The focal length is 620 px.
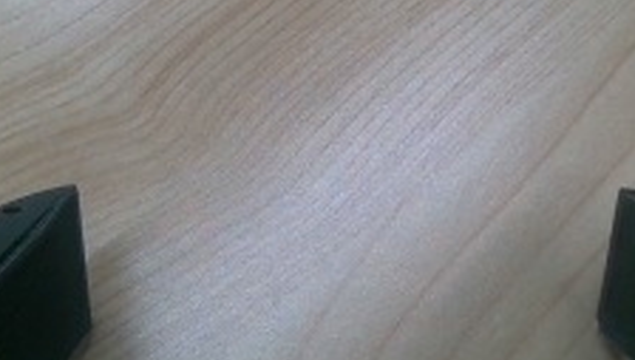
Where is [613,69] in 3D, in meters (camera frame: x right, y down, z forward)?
(0.058, -0.022, 0.123)

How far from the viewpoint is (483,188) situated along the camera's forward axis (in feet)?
0.364

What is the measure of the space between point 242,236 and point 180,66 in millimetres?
38

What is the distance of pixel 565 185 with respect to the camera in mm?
112

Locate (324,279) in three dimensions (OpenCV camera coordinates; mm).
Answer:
(1, 17, 103)

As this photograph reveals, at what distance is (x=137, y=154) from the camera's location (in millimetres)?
112

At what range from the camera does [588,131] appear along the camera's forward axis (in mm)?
117

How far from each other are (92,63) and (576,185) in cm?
9.4

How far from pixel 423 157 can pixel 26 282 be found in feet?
0.230

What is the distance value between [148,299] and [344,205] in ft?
0.121

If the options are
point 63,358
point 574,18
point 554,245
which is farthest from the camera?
point 574,18

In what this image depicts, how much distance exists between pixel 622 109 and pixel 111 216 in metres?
0.097

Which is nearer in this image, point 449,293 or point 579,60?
point 449,293

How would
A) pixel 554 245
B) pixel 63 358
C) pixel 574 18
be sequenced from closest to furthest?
pixel 63 358 < pixel 554 245 < pixel 574 18

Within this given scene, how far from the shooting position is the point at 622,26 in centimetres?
12.8

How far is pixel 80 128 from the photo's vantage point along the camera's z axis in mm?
113

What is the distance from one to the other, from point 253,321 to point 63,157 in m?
0.047

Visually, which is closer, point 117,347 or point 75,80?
point 117,347

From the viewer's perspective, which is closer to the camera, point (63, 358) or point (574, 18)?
point (63, 358)

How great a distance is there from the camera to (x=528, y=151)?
115mm

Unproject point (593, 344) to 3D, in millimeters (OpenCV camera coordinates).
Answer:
(44, 26, 100)

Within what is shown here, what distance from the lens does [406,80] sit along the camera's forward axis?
12.0 cm

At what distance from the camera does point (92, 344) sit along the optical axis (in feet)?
0.318
